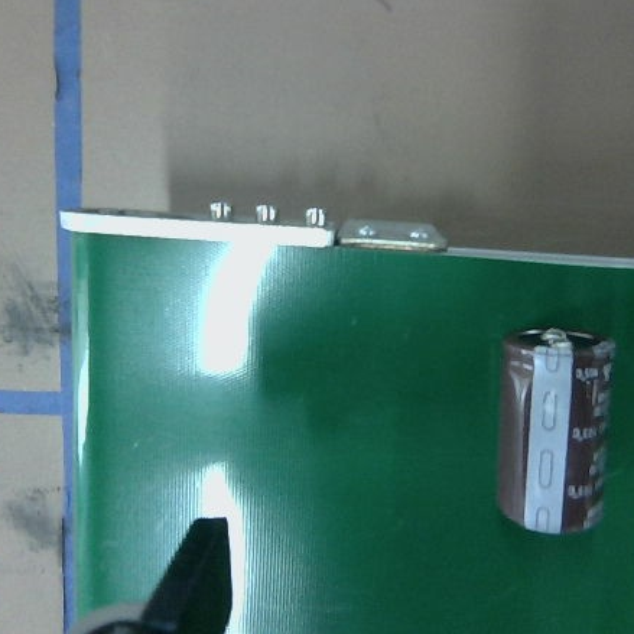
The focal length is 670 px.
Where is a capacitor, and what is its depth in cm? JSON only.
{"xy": [556, 370], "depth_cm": 19.3}
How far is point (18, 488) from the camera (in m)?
0.283
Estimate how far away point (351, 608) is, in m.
0.217
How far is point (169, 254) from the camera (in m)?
0.197
